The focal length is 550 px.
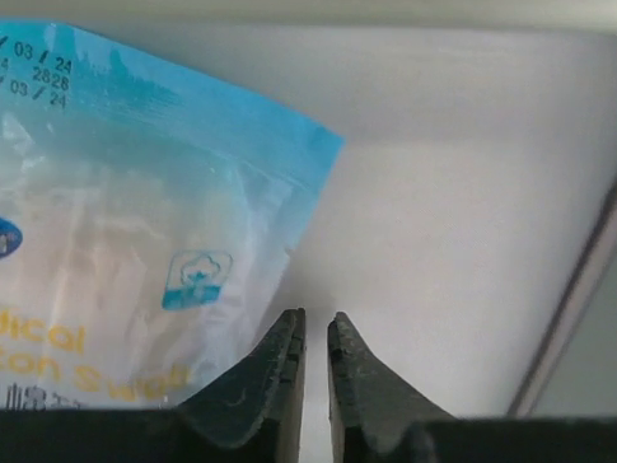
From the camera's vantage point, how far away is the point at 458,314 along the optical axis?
6.40 inches

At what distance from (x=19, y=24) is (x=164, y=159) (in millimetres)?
33

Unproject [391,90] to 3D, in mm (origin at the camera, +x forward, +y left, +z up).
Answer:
(116, -18, 30)

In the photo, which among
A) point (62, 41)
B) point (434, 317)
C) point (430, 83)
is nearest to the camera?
point (62, 41)

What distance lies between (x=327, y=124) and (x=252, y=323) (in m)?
0.057

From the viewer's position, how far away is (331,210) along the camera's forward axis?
0.440 ft

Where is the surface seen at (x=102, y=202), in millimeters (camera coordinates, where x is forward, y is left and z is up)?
(117, 43, 6)

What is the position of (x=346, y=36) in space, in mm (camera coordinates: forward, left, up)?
(109, -8, 38)

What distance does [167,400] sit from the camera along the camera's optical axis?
0.474 feet

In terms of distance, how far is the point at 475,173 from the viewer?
5.19 inches

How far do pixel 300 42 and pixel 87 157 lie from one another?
48 mm

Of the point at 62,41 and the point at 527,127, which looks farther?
the point at 527,127

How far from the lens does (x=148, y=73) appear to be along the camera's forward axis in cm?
10.1

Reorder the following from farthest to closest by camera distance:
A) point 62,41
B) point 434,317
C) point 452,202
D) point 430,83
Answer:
point 434,317 > point 452,202 > point 430,83 > point 62,41

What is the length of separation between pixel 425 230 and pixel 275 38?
6.2cm

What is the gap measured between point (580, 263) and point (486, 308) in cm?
2.9

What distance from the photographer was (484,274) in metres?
0.153

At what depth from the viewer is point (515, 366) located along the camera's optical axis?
0.591 feet

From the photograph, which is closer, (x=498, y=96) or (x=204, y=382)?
(x=498, y=96)

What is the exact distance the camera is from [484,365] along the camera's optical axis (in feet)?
0.587

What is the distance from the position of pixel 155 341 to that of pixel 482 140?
92mm

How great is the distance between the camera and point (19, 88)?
0.330 ft

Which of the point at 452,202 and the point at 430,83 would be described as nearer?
the point at 430,83
